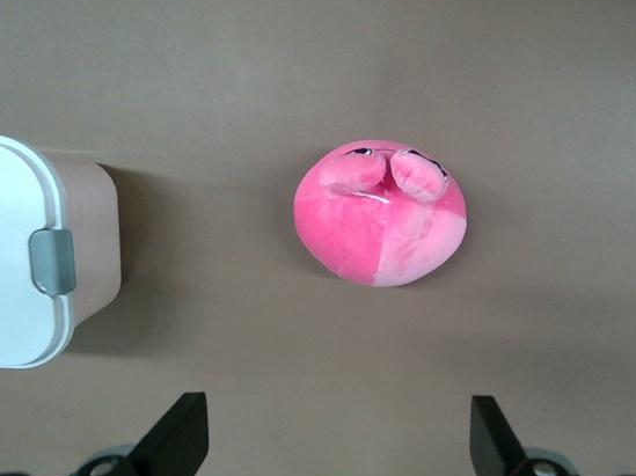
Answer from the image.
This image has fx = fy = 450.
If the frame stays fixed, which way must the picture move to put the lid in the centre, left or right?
right
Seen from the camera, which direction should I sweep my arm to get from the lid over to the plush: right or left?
right
